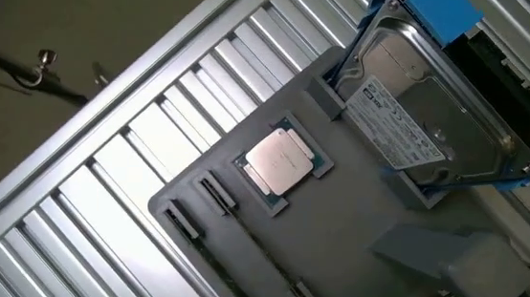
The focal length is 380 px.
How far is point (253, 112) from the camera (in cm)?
30.9
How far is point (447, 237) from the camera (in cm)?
19.9
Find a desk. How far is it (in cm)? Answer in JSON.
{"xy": [135, 211], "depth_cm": 31.5}
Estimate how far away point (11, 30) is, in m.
1.220
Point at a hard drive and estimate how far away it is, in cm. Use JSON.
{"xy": [423, 110], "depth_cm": 19.0}
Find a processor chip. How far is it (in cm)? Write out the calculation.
Position in the image: (278, 160)
Opposite edges: (254, 182), (298, 145)
Span in pixels = sqrt((298 - 254)^2 + (182 - 145)^2) = 57 px
Physical span: about 4.4 cm
Distance from the camera = focal length * physical span / span in pixels = 380 * 4.4 / 57 = 29.3 cm
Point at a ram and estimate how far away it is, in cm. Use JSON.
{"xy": [264, 252], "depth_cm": 29.7}
